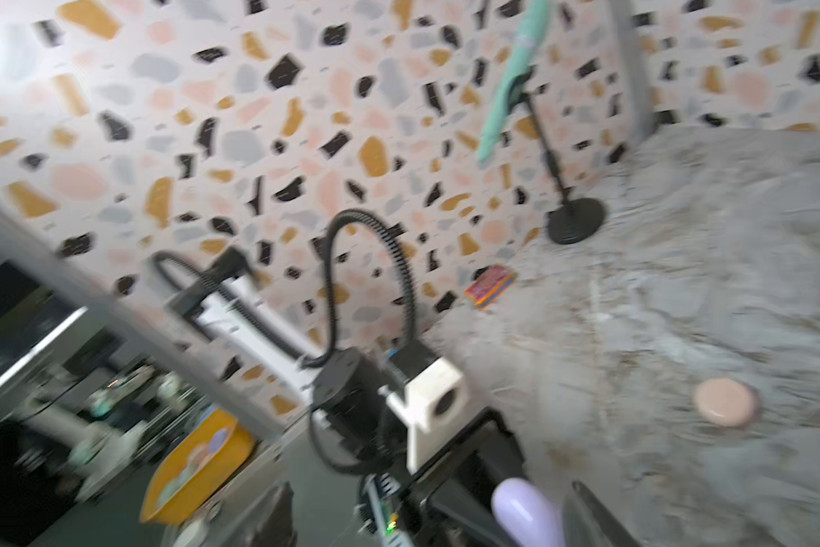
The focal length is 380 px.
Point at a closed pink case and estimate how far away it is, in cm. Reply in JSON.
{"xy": [727, 402], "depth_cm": 38.8}
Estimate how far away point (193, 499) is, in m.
0.753
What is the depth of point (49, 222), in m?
0.560
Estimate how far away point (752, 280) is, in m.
0.478
